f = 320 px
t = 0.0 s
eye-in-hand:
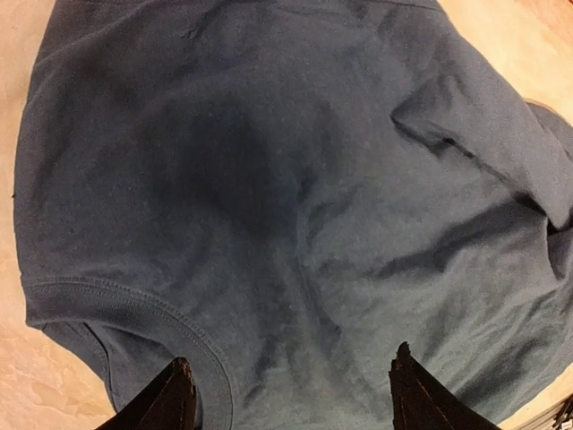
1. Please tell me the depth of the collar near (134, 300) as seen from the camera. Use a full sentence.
In camera coordinates, the collar near (134, 300) has a depth of 136 mm.
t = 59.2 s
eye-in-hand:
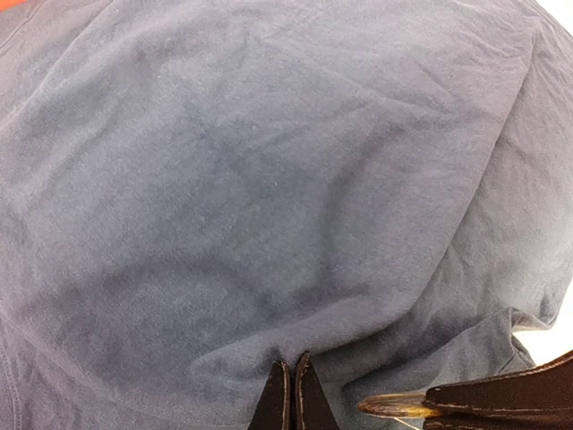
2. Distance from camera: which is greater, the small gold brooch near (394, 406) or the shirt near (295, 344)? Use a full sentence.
For the small gold brooch near (394, 406) versus the shirt near (295, 344), the deeper object is the shirt.
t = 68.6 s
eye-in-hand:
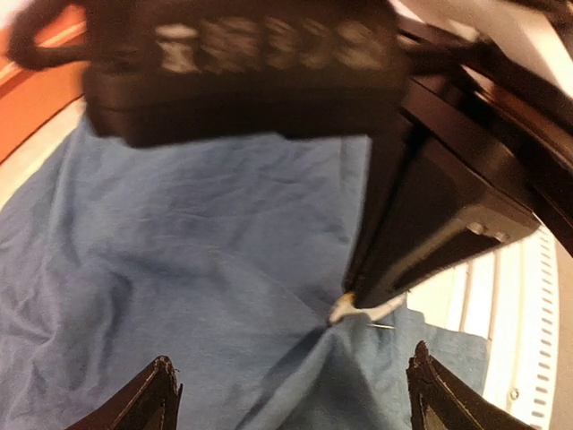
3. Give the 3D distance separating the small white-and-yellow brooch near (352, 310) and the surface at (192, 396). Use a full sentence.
The distance from the small white-and-yellow brooch near (352, 310) to the surface at (192, 396) is 113 mm.
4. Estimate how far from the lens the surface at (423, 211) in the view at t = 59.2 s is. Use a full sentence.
From where the picture was taken, the surface at (423, 211) in the view at t = 59.2 s is about 137 mm away.
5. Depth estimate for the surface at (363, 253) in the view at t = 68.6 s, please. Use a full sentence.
Relative to the camera, the surface at (363, 253) in the view at t = 68.6 s sits at a depth of 113 mm.
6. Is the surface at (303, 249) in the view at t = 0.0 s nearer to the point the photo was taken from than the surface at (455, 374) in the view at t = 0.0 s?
yes
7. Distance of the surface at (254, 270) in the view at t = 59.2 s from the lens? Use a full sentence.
Seen from the camera, the surface at (254, 270) in the view at t = 59.2 s lies at a depth of 126 mm.
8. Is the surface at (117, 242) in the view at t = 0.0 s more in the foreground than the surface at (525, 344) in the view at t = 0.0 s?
yes
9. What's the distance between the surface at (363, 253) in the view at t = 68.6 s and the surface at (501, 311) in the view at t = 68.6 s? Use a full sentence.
A straight line from the surface at (363, 253) in the view at t = 68.6 s to the surface at (501, 311) in the view at t = 68.6 s would be 197 mm long.
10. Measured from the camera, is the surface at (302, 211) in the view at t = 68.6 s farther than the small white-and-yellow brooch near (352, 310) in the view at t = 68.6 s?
yes
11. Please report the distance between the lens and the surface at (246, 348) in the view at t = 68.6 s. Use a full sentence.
The camera's distance to the surface at (246, 348) in the view at t = 68.6 s comes out to 187 mm.
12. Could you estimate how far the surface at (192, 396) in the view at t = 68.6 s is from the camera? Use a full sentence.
Seen from the camera, the surface at (192, 396) in the view at t = 68.6 s lies at a depth of 163 mm.
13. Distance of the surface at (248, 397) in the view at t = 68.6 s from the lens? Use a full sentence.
The surface at (248, 397) in the view at t = 68.6 s appears at a camera distance of 164 mm.
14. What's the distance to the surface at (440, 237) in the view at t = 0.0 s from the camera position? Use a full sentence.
The camera is separated from the surface at (440, 237) in the view at t = 0.0 s by 163 mm.
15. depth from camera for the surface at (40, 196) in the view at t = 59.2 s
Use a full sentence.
The depth of the surface at (40, 196) in the view at t = 59.2 s is 126 mm.
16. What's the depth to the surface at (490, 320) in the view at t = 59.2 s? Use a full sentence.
The camera sees the surface at (490, 320) in the view at t = 59.2 s at a depth of 127 mm.
